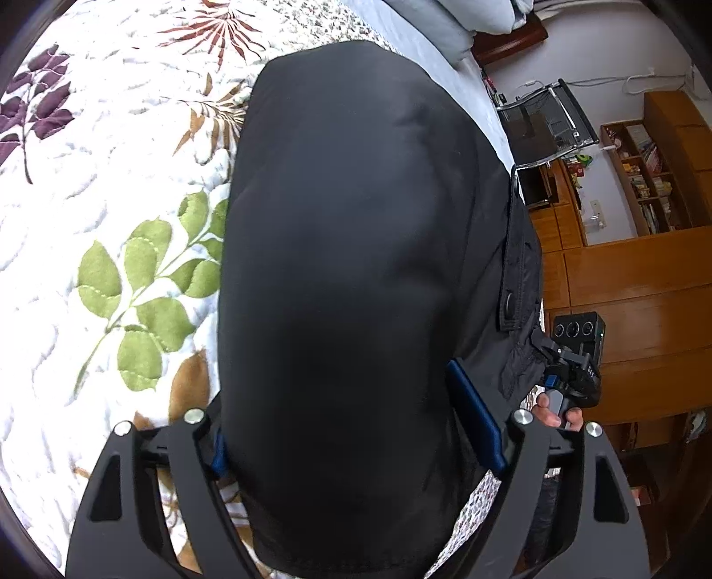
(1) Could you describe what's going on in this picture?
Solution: A gripper's jaws are at a dark folded garment lying on a patterned bed, with a hand holding a device and wooden furniture in the background.
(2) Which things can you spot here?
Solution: A dark folded garment, a leaf-patterned bedspread, gripper jaws, a chair, wooden furniture, and a hand holding a device.
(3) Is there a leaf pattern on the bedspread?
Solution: Yes, there is.
(4) How far off is the black pants at x=347, y=267 from the surface at x=344, y=208? Roughly is fine. Tell me briefly.
Solution: Approximately 2 cm.
(5) Estimate depth: the black pants at x=347, y=267. Roughly is fine. Tell me briefly.
Solution: Depth: 8 cm.
(6) Depth-wise, which is further back, the surface at x=344, y=208 or the surface at x=198, y=328? Tell me briefly.
Solution: The surface at x=198, y=328 is deeper.
(7) What distance is the surface at x=235, y=397 from the camera at? Roughly is fine. Tell me briefly.
Solution: Around 7 cm.
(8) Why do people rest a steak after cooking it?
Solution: So it keeps more of its juices when cut.
